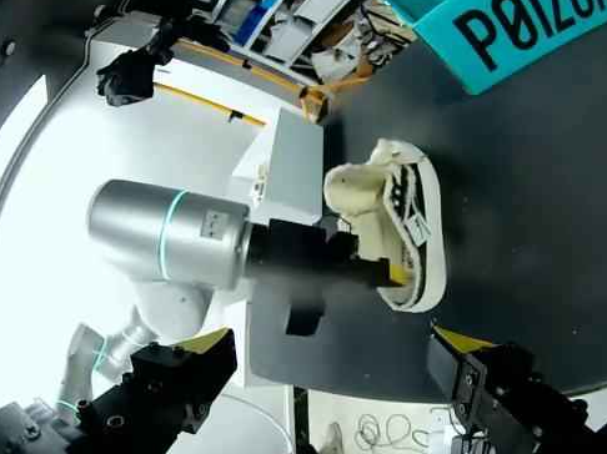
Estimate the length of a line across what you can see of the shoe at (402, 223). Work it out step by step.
Actual size ≈ 18.5 cm
Endpoints: (365, 163), (444, 291)
Size in the image = √((444 - 365)² + (291 - 163)²) = 150 px
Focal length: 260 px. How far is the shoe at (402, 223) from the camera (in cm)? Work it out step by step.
Depth = focal length · actual size / size in the image = 260 · 18.5 / 150 = 32.1 cm
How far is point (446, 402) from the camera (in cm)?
25.7
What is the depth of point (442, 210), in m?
0.336
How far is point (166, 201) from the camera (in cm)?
22.4
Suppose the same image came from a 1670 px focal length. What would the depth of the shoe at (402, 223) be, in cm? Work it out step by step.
Depth = focal length · actual size / size in the image = 1670 · 18.5 / 150 = 206.0 cm
